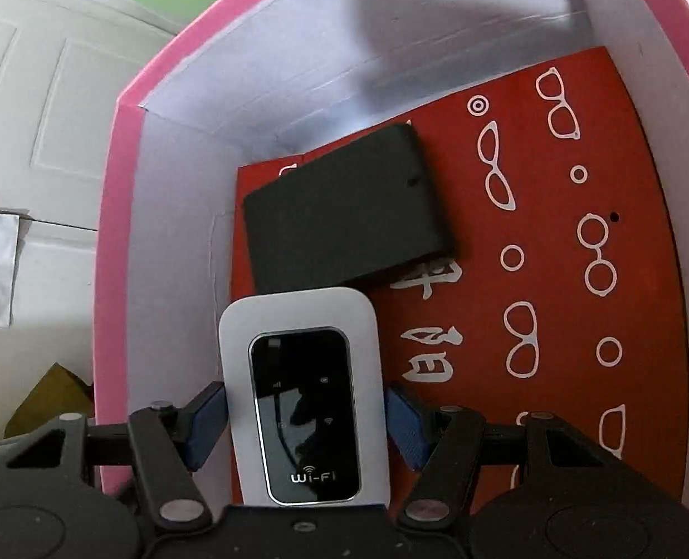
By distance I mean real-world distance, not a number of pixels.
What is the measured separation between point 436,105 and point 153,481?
0.512 ft

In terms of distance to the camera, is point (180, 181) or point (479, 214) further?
point (180, 181)

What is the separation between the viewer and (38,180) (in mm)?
873

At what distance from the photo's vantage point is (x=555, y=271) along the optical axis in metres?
0.120

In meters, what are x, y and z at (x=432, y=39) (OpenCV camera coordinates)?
(0.035, -0.090, 0.135)

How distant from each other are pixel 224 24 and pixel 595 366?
0.169 metres

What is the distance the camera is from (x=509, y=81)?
13.4 centimetres

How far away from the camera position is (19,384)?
80.2cm

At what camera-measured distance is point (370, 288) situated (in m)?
0.161

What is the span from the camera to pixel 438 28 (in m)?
0.129

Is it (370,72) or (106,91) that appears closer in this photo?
(370,72)

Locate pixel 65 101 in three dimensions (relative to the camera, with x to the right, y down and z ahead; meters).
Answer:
(-0.812, -0.547, 0.940)

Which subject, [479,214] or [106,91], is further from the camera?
[106,91]

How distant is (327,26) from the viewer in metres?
0.131

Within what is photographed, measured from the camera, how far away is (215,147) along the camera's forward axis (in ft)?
0.673

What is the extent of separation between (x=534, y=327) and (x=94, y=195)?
1216 mm

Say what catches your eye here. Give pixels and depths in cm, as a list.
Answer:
- black case (345, 224): 15.8 cm
- pink box (121, 224): 16.8 cm
- white Wi-Fi router (302, 402): 12.8 cm

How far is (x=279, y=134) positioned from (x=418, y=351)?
0.127m
